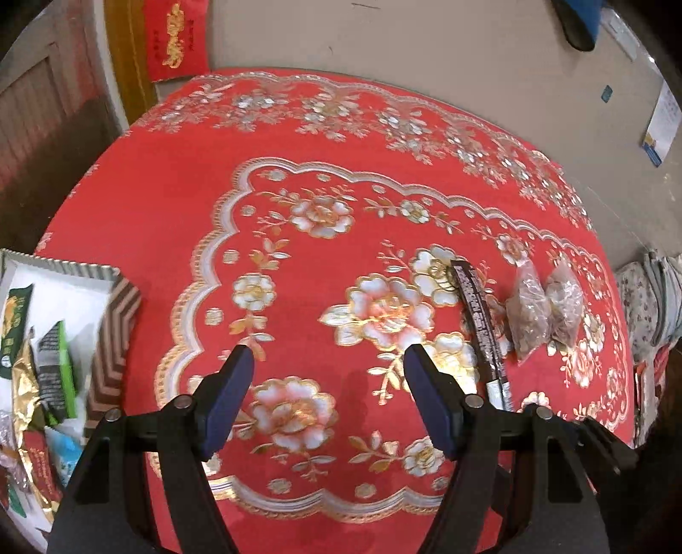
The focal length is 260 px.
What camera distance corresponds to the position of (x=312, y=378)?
5.79 inches

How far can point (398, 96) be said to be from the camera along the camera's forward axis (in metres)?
0.364

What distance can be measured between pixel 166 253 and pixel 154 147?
0.167 metres

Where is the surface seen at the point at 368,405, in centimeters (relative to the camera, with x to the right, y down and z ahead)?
(2.4, 7.5, 14.4)

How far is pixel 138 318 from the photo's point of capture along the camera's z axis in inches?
5.71

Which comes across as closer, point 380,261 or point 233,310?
point 233,310

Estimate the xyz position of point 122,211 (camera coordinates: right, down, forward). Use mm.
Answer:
(-190, -63, 184)

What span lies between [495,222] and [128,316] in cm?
34.1

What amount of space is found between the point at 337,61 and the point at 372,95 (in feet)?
0.407

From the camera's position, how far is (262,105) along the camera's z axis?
288 millimetres

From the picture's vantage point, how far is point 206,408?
0.069m

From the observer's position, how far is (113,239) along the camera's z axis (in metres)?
0.169

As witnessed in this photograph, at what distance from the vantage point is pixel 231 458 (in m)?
0.117

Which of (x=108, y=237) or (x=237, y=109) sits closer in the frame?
(x=108, y=237)

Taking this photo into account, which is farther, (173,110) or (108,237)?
(173,110)

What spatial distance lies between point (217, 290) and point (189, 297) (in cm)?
2.1

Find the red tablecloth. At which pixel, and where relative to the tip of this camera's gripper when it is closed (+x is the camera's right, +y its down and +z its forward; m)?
(324, 179), offset (-0.003, -0.126, 0.095)

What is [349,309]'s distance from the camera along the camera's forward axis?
17.1 centimetres
